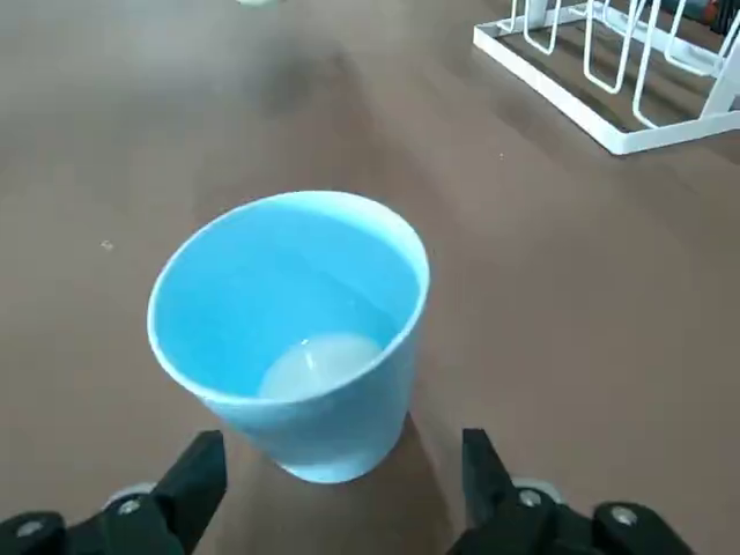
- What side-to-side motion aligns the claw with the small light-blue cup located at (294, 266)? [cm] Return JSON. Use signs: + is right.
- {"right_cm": -1.9}
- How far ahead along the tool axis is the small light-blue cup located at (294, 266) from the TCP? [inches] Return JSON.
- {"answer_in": 0.5}
